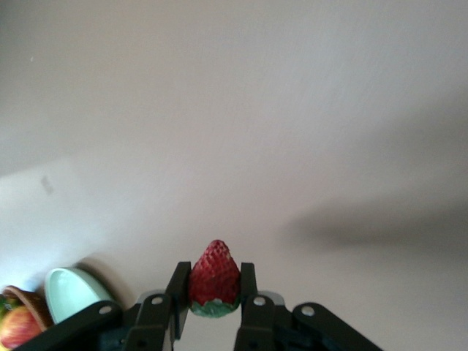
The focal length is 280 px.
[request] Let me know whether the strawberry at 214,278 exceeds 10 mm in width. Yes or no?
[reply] Yes.
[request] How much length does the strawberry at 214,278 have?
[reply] 36 mm.
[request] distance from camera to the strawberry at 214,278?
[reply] 134 mm.
